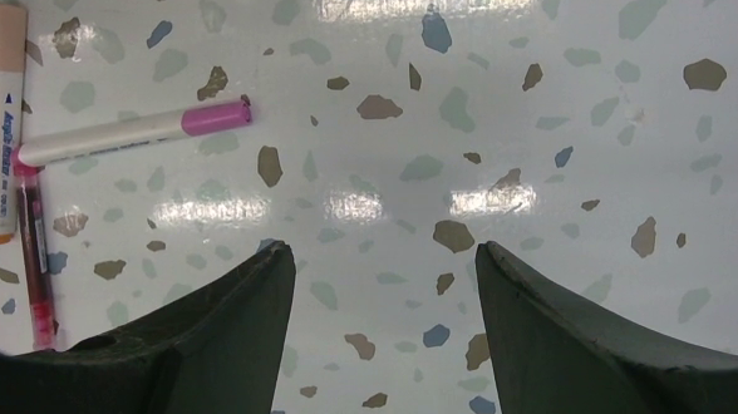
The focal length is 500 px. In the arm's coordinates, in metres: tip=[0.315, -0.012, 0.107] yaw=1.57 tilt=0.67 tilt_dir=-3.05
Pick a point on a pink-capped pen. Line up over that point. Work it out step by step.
Pink-capped pen: pixel (133, 131)
Where the gripper would land: (399, 186)
Gap right in the picture ≈ -0.132 m
Gap up in the picture ≈ 0.026 m
Picture right, in the arm's axes = (cos(yaw), sin(yaw)) = (cos(1.57), sin(1.57)) = (0.001, 1.000)
Picture up, in the arm's axes = (-sin(yaw), cos(yaw)) = (-1.000, 0.001)
Move = gap right × picture right + gap up × picture up = -0.132 × (0.001, 1.000) + 0.026 × (-1.000, 0.001) = (-0.026, -0.132) m
New position = tip + move = (0.315, -0.012) + (-0.026, -0.132) = (0.289, -0.144) m
Length of the move = √((-0.026)² + (-0.132)²) = 0.135 m
Lined up before the move (within 0.02 m)? 0.135 ≥ 0.02, so no
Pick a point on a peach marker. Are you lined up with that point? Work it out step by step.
Peach marker: pixel (4, 122)
Where the gripper would land: (399, 186)
Gap right in the picture ≈ -0.195 m
Gap up in the picture ≈ 0.031 m
Picture right, in the arm's axes = (cos(yaw), sin(yaw)) = (cos(1.57), sin(1.57)) = (0.001, 1.000)
Picture up, in the arm's axes = (-sin(yaw), cos(yaw)) = (-1.000, 0.001)
Move = gap right × picture right + gap up × picture up = -0.195 × (0.001, 1.000) + 0.031 × (-1.000, 0.001) = (-0.031, -0.195) m
New position = tip + move = (0.315, -0.012) + (-0.031, -0.195) = (0.284, -0.207) m
Length of the move = √((-0.031)² + (-0.195)²) = 0.197 m
Lined up (within 0.02 m)? 0.197 ≥ 0.02, so no
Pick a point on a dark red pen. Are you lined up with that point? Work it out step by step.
Dark red pen: pixel (33, 247)
Where the gripper would land: (399, 186)
Gap right in the picture ≈ -0.192 m
Gap up in the picture ≈ -0.035 m
Picture right, in the arm's axes = (cos(yaw), sin(yaw)) = (cos(1.57), sin(1.57)) = (0.001, 1.000)
Picture up, in the arm's axes = (-sin(yaw), cos(yaw)) = (-1.000, 0.001)
Move = gap right × picture right + gap up × picture up = -0.192 × (0.001, 1.000) + (-0.035) × (-1.000, 0.001) = (0.035, -0.192) m
New position = tip + move = (0.315, -0.012) + (0.035, -0.192) = (0.350, -0.204) m
Length of the move = √(0.035² + (-0.192)²) = 0.195 m
Lined up (within 0.02 m)? 0.195 ≥ 0.02, so no
